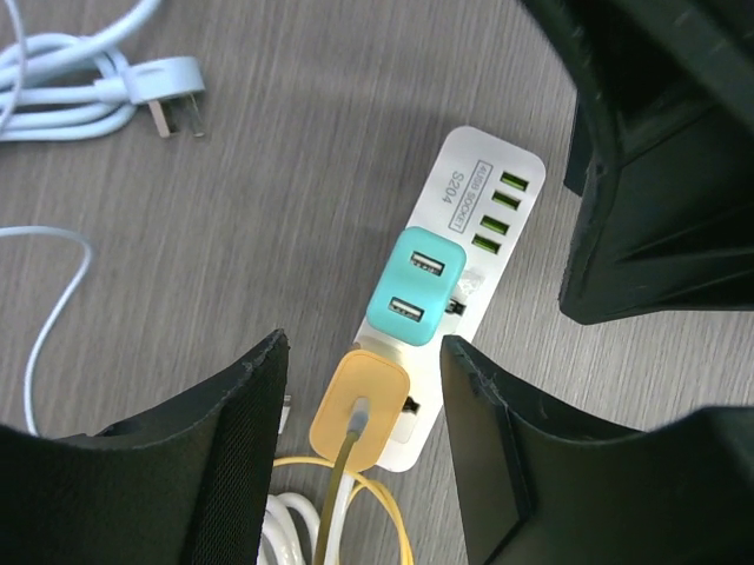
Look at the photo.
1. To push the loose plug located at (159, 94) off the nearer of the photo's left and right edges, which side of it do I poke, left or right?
Right
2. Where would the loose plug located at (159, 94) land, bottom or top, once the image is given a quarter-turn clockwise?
Top
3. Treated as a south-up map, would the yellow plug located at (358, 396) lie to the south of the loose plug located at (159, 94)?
No
